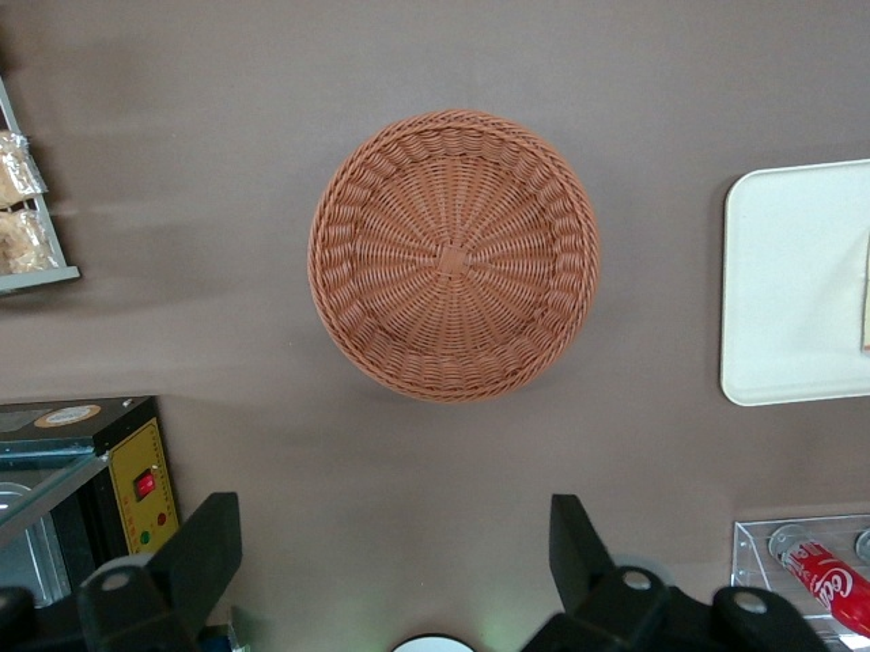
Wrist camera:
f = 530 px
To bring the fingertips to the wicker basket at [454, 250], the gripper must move 1.3 inches to the right, 2.8 inches up and 16.8 inches forward.
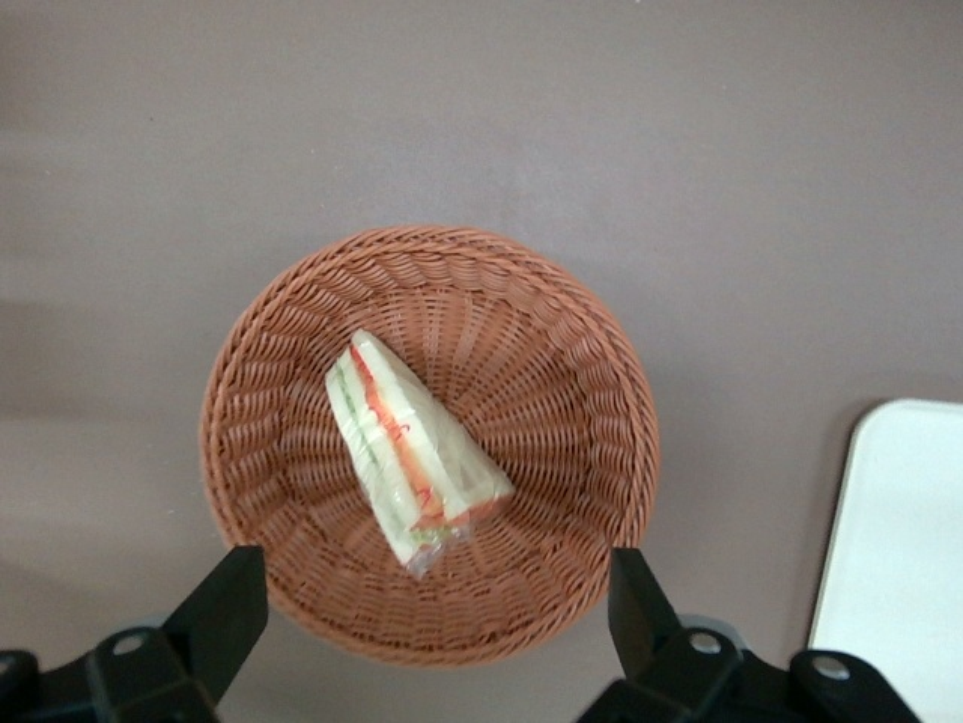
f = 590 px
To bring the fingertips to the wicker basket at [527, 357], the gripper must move 1.7 inches to the right, 0.8 inches up and 9.6 inches forward.
